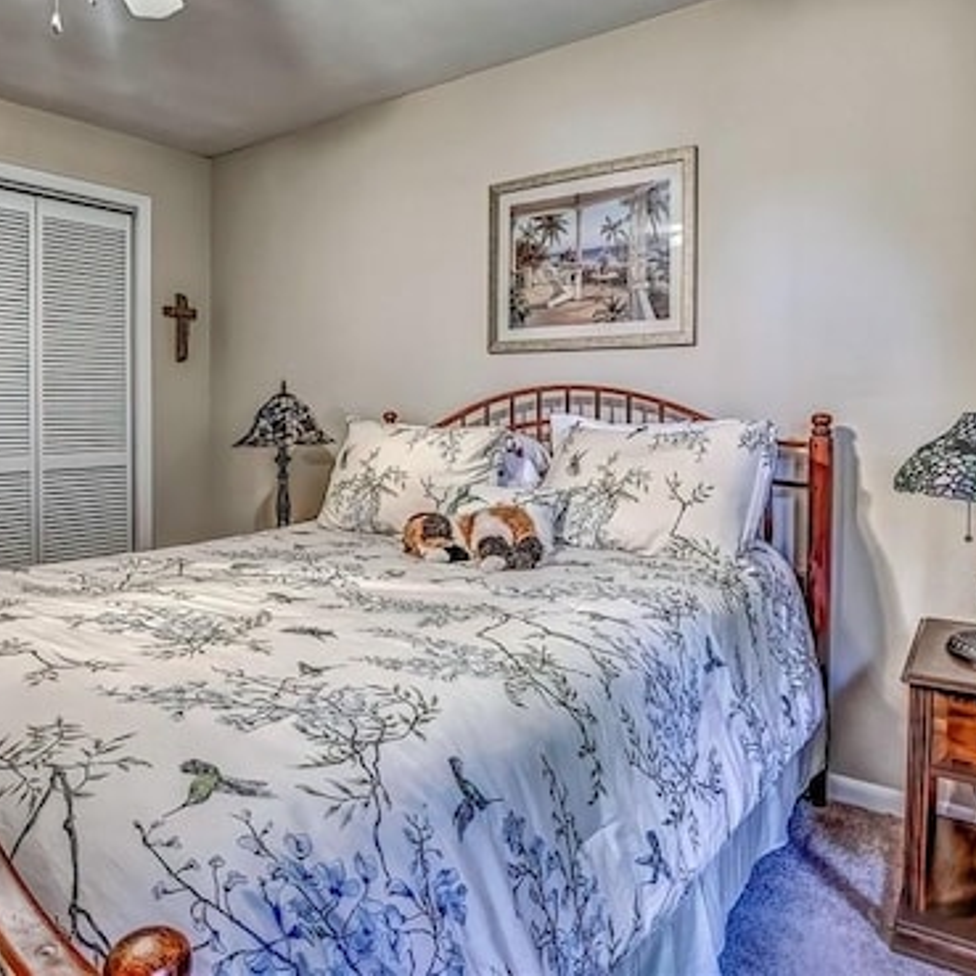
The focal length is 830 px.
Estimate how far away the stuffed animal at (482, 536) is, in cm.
223.2
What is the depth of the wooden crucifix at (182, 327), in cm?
423.8
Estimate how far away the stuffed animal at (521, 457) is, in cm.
278.7
